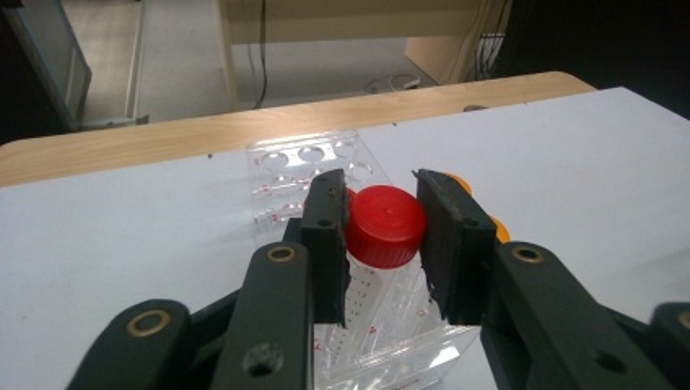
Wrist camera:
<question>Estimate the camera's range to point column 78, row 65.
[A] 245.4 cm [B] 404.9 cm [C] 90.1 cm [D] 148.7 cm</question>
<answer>[D]</answer>
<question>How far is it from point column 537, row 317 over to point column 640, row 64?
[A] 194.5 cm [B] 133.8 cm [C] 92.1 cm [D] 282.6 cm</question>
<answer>[B]</answer>
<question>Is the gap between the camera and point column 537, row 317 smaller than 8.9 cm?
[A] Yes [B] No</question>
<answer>[A]</answer>
